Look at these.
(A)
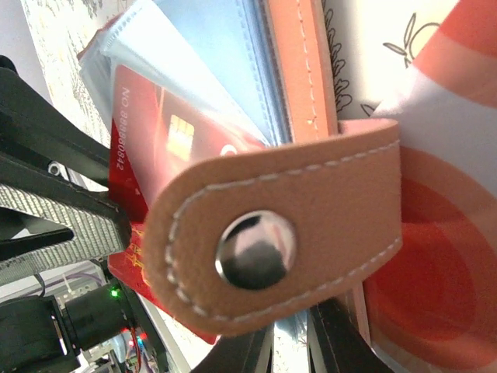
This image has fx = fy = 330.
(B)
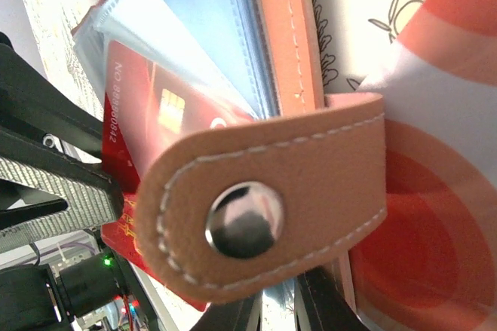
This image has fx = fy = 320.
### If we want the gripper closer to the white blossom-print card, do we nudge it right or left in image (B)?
Right

